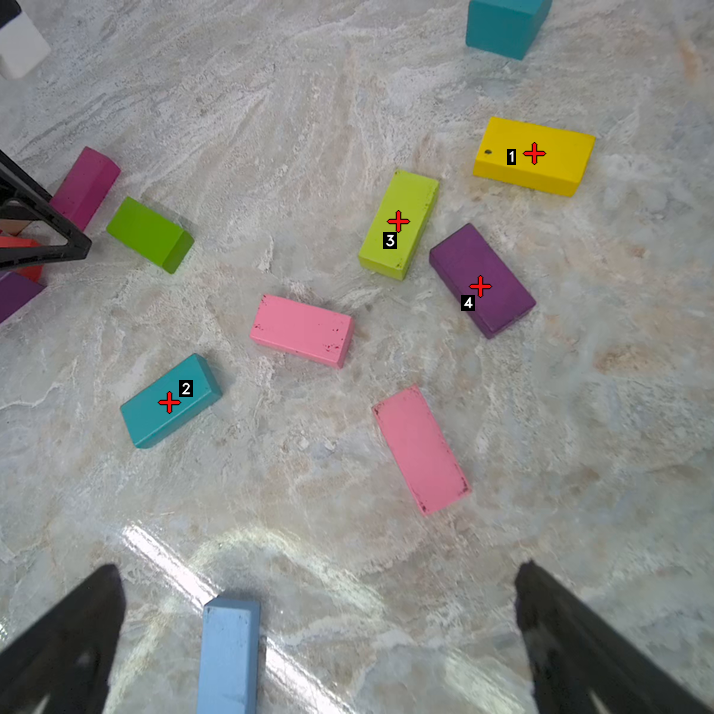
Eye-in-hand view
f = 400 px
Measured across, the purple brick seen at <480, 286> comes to 1.3 inches.
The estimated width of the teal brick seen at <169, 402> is 1.3 inches.
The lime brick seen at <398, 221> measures 1.2 inches across.
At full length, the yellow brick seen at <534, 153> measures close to 2.4 inches.
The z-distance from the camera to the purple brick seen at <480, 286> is 9.0 inches.
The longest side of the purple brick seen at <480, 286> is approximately 2.4 inches.
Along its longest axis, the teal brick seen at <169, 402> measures 2.5 inches.
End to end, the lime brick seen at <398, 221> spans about 2.5 inches.
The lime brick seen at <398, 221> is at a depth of 9.8 inches.
